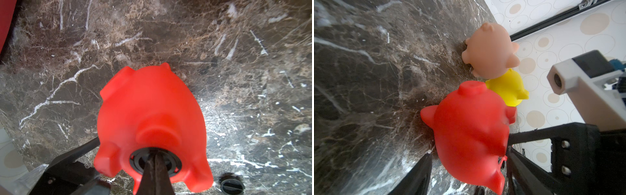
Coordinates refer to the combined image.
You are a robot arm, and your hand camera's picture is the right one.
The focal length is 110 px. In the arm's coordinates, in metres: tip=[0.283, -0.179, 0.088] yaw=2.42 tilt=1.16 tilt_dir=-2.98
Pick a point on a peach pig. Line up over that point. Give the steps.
Peach pig: at (489, 50)
Where the gripper would land: (454, 156)
Error right in the picture ≈ 0.087 m
Error up in the picture ≈ 0.171 m
Picture right, in the arm's axes = (cos(yaw), sin(yaw)) = (cos(2.42), sin(2.42)) = (-0.751, 0.661)
Picture up, in the arm's axes = (-sin(yaw), cos(yaw)) = (-0.661, -0.751)
Move = error right × picture right + error up × picture up = 0.087 × (-0.751, 0.661) + 0.171 × (-0.661, -0.751) = (-0.178, -0.071) m
Target = tip + move = (0.283, -0.179) + (-0.178, -0.071) = (0.105, -0.250) m
Length of the move = √((-0.178)² + (-0.071)²) = 0.192 m
Already lined up (within 0.02 m)? 0.192 ≥ 0.02, so no
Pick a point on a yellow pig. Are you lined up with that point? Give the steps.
Yellow pig: at (504, 87)
Where the gripper would land: (454, 156)
Error right in the picture ≈ 0.201 m
Error up in the picture ≈ 0.136 m
Picture right, in the arm's axes = (cos(yaw), sin(yaw)) = (cos(2.42), sin(2.42)) = (-0.751, 0.661)
Picture up, in the arm's axes = (-sin(yaw), cos(yaw)) = (-0.661, -0.751)
Move = error right × picture right + error up × picture up = 0.201 × (-0.751, 0.661) + 0.136 × (-0.661, -0.751) = (-0.241, 0.031) m
Target = tip + move = (0.283, -0.179) + (-0.241, 0.031) = (0.042, -0.148) m
Length of the move = √((-0.241)² + 0.031²) = 0.243 m
Lined up (within 0.02 m)? 0.243 ≥ 0.02, so no
